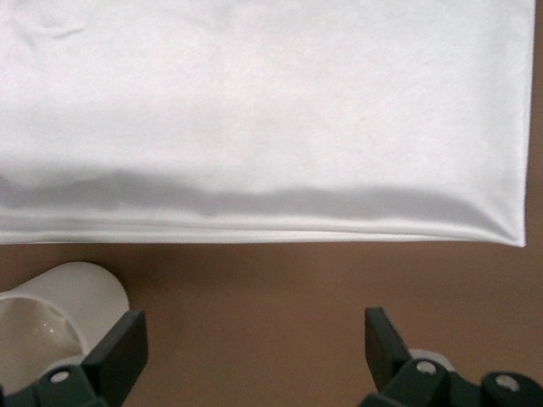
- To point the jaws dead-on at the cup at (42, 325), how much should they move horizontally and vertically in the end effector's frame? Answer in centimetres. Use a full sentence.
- The in-plane displacement from the gripper axis to the cup at (42, 325) amounts to 19.2 centimetres left and 8.2 centimetres down.
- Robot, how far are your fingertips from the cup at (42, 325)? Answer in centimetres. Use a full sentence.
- From the end effector fingertips to the cup at (42, 325) it is 25.2 centimetres.
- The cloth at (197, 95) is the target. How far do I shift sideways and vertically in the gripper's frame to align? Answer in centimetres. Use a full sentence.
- The sideways and vertical offset from the gripper's axis to the cloth at (197, 95) is 5.9 centimetres left and 11.2 centimetres up.
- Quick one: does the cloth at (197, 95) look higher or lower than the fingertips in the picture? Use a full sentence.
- In the picture, the cloth at (197, 95) appears higher than the fingertips.
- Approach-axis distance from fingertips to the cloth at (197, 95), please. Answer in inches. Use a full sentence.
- The remaining forward travel before the fingers are even with the cloth at (197, 95) is 6.5 inches.
